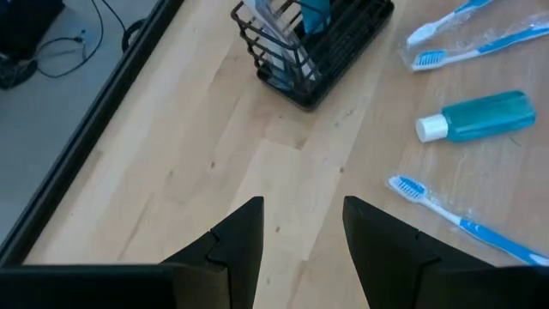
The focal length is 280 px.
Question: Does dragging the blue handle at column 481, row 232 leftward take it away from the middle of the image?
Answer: no

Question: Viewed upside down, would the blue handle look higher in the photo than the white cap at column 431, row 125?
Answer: yes

